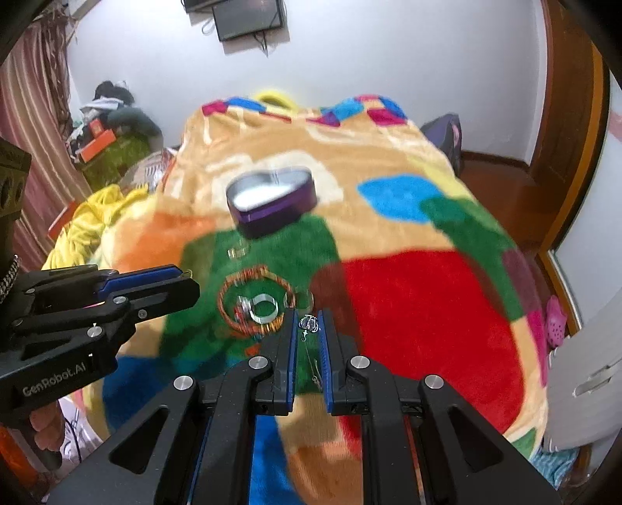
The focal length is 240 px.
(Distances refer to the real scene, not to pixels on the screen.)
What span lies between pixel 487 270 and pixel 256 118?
668 mm

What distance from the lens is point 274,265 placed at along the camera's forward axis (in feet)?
0.664

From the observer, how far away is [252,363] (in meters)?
0.076

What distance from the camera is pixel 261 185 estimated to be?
28.1cm

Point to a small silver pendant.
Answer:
[308,323]

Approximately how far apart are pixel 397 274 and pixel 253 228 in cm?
13.4

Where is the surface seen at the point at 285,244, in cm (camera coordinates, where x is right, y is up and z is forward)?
(-1.6, 1.1, 21.9)

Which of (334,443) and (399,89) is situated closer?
(334,443)

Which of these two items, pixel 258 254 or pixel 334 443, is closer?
pixel 334 443

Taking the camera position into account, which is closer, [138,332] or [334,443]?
[334,443]

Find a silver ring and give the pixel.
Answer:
(264,307)

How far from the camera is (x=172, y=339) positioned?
0.155 m

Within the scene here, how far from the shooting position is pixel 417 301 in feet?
0.504

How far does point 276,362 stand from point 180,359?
0.107 meters

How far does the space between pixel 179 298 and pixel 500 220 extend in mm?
1452

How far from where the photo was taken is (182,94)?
122.2 centimetres

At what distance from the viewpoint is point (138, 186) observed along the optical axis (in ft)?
2.957

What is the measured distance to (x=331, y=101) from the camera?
4.167ft

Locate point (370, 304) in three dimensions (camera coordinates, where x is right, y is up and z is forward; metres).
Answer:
(0.046, -0.033, 0.160)
